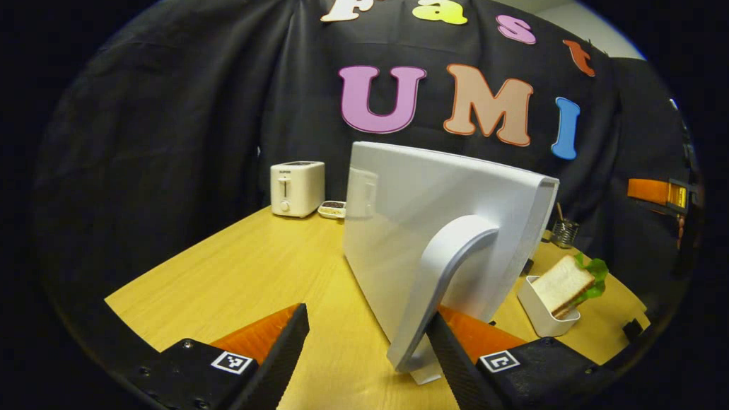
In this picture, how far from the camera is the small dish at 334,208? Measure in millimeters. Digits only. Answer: 722
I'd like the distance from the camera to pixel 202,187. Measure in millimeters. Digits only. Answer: 579
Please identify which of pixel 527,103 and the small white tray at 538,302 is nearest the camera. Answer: small white tray at 538,302
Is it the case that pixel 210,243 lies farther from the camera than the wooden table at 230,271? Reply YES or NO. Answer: YES.
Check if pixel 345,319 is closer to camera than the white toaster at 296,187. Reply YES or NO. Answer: YES.
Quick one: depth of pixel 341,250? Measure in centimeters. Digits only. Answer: 47.6
